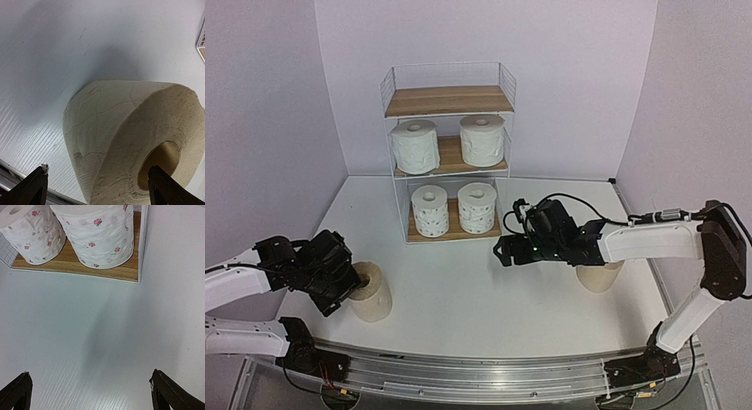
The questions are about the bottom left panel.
Query: How far is the dotted rolls at (98, 234) from my fingertips?
Result: about 15.9 cm
Query: If the end effector should aim straight at the bottom board at (85, 269), what in-plane move is needed?
Result: 0.6 cm left, then 3.7 cm up
Query: How far should I advance the hand so its fingertips are level with the bottom board at (85, 269)?
Result: about 19.5 cm
